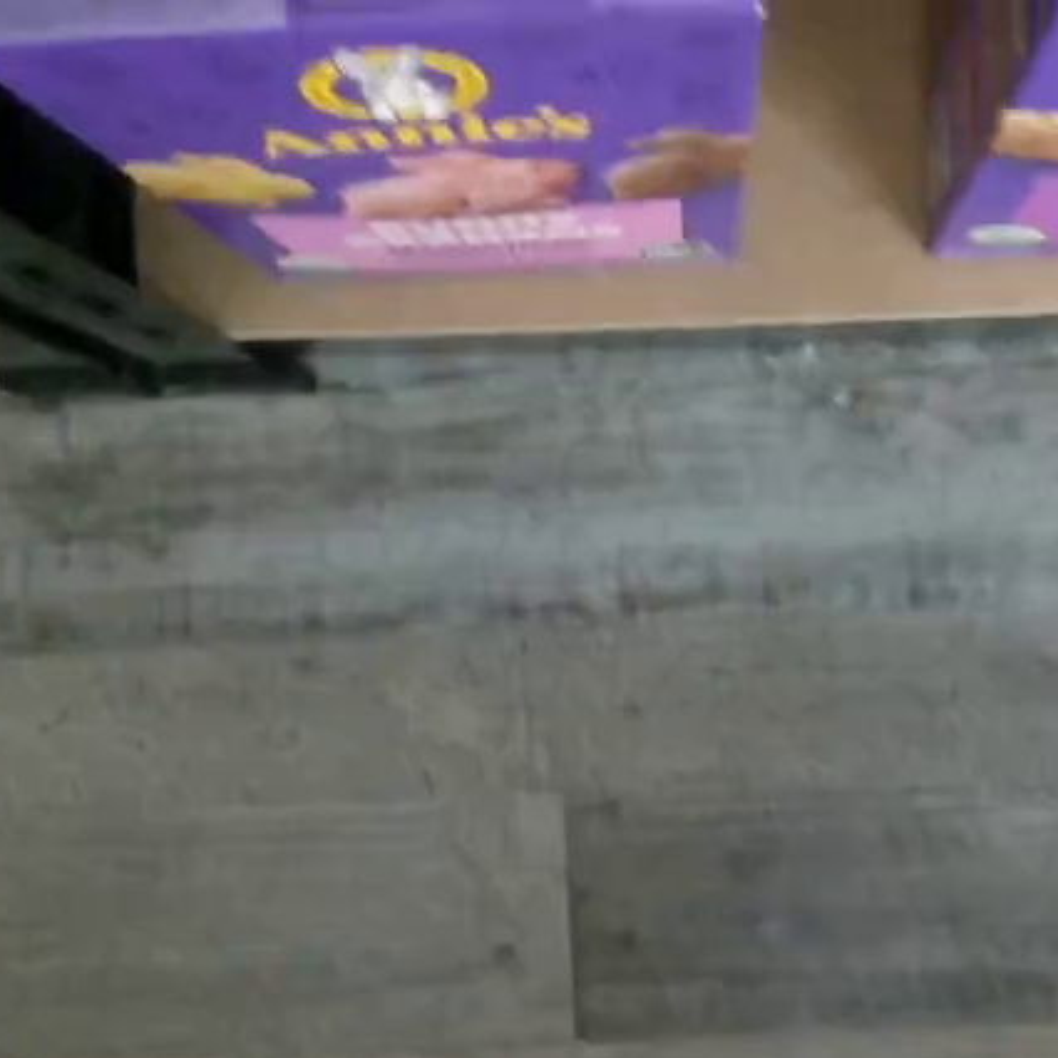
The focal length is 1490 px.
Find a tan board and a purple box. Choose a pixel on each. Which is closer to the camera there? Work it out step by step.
Tan board: pixel (840, 160), depth ≈ 44.8 cm
Purple box: pixel (339, 135), depth ≈ 30.3 cm
Compare the depths: 30.3 < 44.8
Answer: purple box
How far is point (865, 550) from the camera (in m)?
0.518
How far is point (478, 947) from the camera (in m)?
0.520
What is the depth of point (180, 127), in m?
0.295
